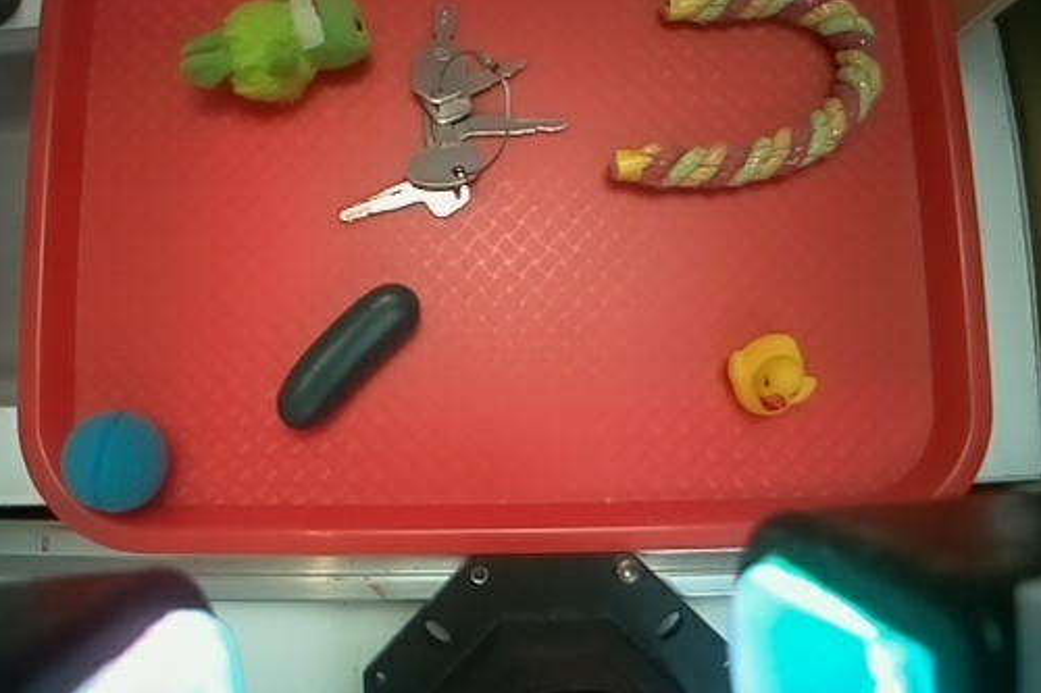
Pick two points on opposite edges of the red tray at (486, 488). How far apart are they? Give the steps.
Physical span ≈ 41.7 cm
Edges: (28, 208), (973, 208)
Span in the image = 973 - 28 = 945 px
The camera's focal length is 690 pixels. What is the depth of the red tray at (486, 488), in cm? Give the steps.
Distance from the camera = focal length * physical span / span in the image = 690 * 41.7 / 945 = 30.4 cm
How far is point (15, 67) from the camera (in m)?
0.306
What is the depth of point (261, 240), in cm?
29.7
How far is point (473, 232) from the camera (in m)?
0.300
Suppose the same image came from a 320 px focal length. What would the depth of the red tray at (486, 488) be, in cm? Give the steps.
Distance from the camera = focal length * physical span / span in the image = 320 * 41.7 / 945 = 14.1 cm
